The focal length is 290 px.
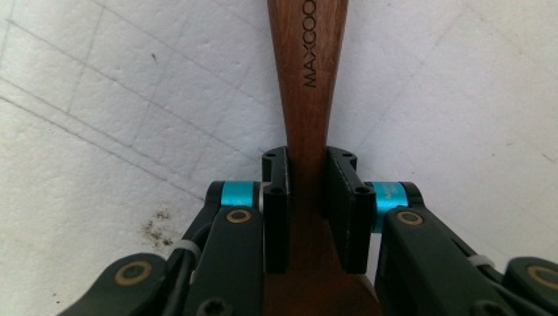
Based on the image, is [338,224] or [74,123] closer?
[338,224]

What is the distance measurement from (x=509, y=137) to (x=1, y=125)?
0.180 m

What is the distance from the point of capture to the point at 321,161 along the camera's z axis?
0.275 feet

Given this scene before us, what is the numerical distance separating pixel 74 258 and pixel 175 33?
10.5cm

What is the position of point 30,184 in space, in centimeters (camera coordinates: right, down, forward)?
(-9.6, 1.0, 10.9)

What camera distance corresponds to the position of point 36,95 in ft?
0.315

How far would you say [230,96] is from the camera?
0.096 meters

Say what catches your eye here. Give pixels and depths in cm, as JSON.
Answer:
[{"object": "spoon handle", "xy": [308, 66], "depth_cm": 7.1}]

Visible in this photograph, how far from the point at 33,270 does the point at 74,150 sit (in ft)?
0.215

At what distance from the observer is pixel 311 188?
0.087 metres

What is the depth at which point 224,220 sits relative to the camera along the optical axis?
0.065m

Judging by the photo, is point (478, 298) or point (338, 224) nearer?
point (478, 298)

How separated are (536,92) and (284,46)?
89 mm

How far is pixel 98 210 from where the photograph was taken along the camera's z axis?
0.113 metres

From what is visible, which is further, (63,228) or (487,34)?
(63,228)

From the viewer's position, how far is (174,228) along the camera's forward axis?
116mm

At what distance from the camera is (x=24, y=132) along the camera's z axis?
0.101 metres

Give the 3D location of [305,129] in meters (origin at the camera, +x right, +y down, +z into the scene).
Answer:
(0.007, -0.008, 0.079)
